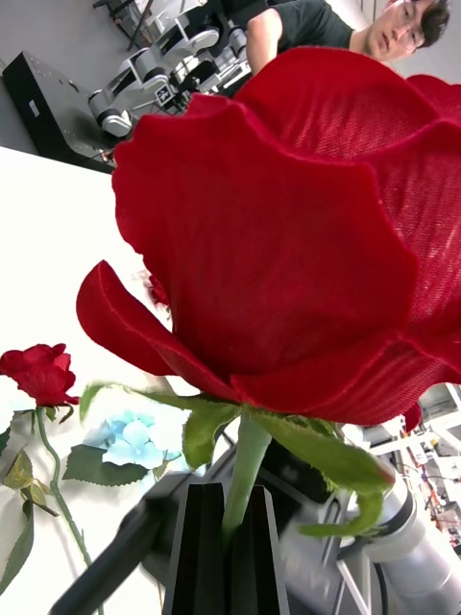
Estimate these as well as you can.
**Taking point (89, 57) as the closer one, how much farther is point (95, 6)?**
0.82 m

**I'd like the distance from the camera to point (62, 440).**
0.42 m

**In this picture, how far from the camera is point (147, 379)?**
0.60 m

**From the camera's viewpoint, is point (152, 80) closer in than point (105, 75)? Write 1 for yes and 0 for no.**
1

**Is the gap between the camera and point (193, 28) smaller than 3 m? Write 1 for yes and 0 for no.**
1

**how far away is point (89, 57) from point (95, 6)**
1.40 m

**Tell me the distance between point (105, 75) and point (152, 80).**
1.68 m

